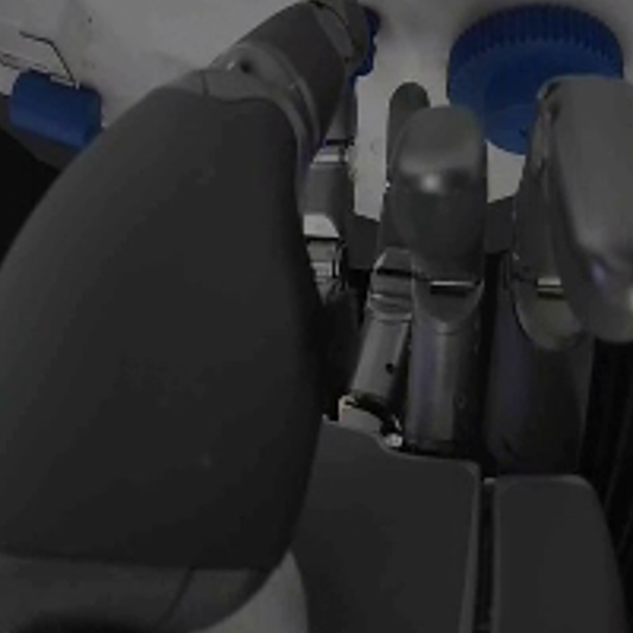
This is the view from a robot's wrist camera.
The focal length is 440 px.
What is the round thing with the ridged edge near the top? A blue ridged disc, like a gear or knob
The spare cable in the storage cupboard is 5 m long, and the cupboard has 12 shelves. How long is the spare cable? The spare cable is 5 m long.
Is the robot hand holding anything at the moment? Nothing that can be seen
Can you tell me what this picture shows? A dark grey robotic hand with jointed fingers is seen up close, with a few blue objects on a pale surface beyond it.
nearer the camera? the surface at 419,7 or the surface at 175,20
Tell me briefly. The surface at 419,7.
